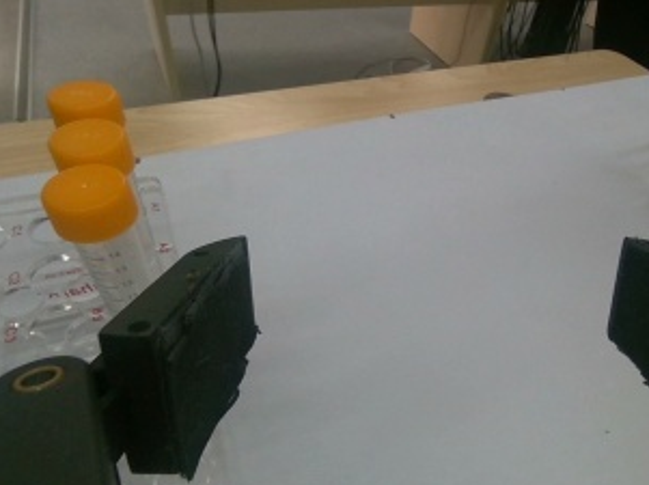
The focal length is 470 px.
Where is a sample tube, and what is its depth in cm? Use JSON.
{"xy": [87, 195], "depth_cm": 12.0}
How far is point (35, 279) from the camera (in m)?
0.163
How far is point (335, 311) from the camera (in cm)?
25.2
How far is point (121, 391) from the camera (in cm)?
6.5
